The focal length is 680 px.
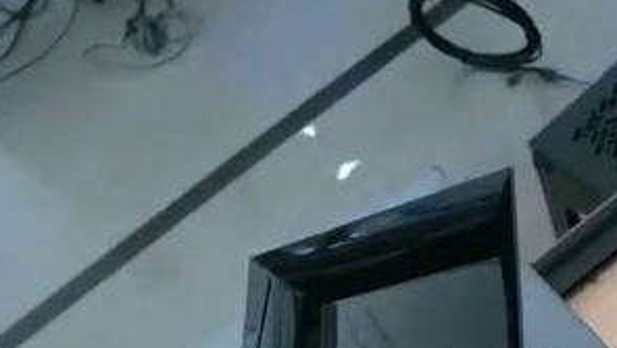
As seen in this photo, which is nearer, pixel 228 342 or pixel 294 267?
pixel 294 267

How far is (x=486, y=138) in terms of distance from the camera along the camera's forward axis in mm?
1429

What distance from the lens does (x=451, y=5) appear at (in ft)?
5.220

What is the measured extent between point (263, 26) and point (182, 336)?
0.913 metres

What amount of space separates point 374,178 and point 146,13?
3.552ft

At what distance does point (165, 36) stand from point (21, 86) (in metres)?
0.508

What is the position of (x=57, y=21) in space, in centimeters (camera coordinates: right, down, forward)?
(-78.8, -47.8, 245.1)

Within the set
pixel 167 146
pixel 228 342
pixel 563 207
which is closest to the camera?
pixel 228 342

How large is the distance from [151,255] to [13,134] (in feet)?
2.525

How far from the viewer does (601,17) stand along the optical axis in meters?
1.474

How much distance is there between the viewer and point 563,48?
1.472 m

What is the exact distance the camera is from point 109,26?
2.308 meters

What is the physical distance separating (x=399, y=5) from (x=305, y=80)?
0.311m

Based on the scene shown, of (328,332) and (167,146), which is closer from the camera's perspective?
(328,332)

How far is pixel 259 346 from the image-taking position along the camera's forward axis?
129mm

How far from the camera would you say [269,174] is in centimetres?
165.2

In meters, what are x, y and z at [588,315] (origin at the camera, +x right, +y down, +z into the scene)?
(0.132, 0.066, 0.298)

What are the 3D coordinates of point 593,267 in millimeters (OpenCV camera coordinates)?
(133, 43, 297)

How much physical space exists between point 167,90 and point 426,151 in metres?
0.836

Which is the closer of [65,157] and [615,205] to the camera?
[615,205]

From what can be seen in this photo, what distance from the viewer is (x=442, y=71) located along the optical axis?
159.3cm

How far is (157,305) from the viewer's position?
5.170ft

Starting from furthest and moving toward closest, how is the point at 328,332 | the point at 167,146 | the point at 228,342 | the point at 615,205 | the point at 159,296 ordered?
1. the point at 167,146
2. the point at 159,296
3. the point at 615,205
4. the point at 228,342
5. the point at 328,332
